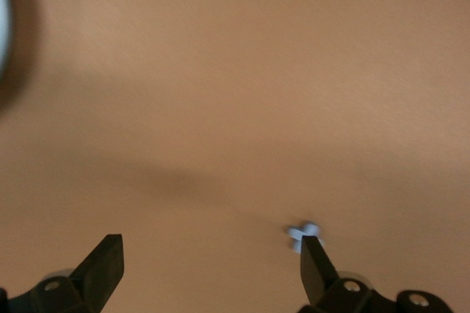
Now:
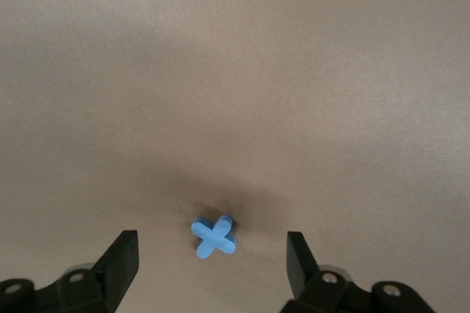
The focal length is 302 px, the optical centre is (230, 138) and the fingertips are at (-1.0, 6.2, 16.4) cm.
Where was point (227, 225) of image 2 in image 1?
[315, 228]
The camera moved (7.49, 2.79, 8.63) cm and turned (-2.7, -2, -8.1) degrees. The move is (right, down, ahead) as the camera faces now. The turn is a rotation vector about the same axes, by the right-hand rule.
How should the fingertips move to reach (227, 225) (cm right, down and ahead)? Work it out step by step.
Same point in image 1: (315, 228)
Lens distortion: small
With the camera's turn undone = (315, 228) rotated by (2.7, 2, 8.1) degrees = (313, 225)
Disparity in x = 313 - 227 = 86 px
Pixels from centre = 313 - 230 = 83 px
Depth = (focal length · move right - pixels from centre · move ahead) / disparity = (302 · 7.49 - 83 · 8.63) / 86 = (2261.98 - 716.29) / 86 = 1545.69 / 86 = 18.0 cm
Right of the camera = (x - centre x) · depth / focal length = (227 - 230) · 18.0 / 302 = -0.2 cm
Down from the camera = (y - centre y) · depth / focal length = (225 - 138) · 18.0 / 302 = 5.2 cm
From the fingertips = (right, down, depth) - fingertips = (-0.2, 5.2, 18.0) - (-1.0, 6.2, 16.4) = (0.8, -1.0, 1.6) cm
Between the fingers? no
